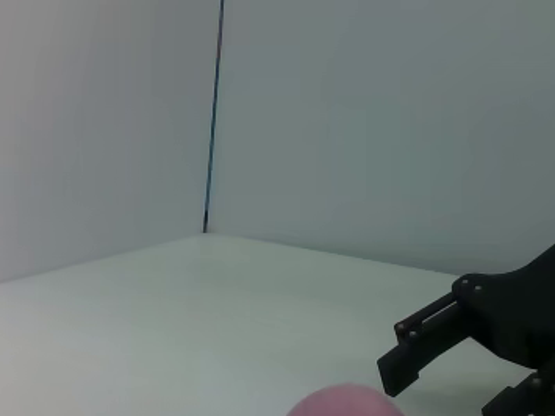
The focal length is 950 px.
Q: How far off is the spot at 382,326 from the spot at 366,85, in metres? A rough figure will do. Reply in plain English.
A: In the real scene, the spot at 366,85 and the spot at 382,326 are separated by 0.26 metres, point to point.
Q: How far off is the spot at 2,393 from the spot at 341,172, in metres? A rough figure will do. Reply in plain English.
A: In the real scene, the spot at 341,172 and the spot at 2,393 are separated by 0.44 metres, point to point.
Q: How far off is the spot at 336,326 from the spot at 219,57, in metres? A rough figure will do. Reply in plain English.
A: In the real scene, the spot at 219,57 and the spot at 336,326 are separated by 0.33 metres, point to point.
Q: Figure out whether the spot at 3,396 or the spot at 219,57 is nearer the camera. Reply in plain English.
A: Comparing the spot at 219,57 and the spot at 3,396, the smaller distance from the camera belongs to the spot at 3,396.
Q: depth check: the spot at 366,85 vs the spot at 382,326, which is farther
Reply in plain English.
A: Between the spot at 366,85 and the spot at 382,326, the more distant from the lens is the spot at 366,85.
Q: Which of the spot at 2,393 or the spot at 336,326 is the shorter distance from the camera? Reply in plain English.
A: For the spot at 2,393 versus the spot at 336,326, closer to the camera is the spot at 2,393.
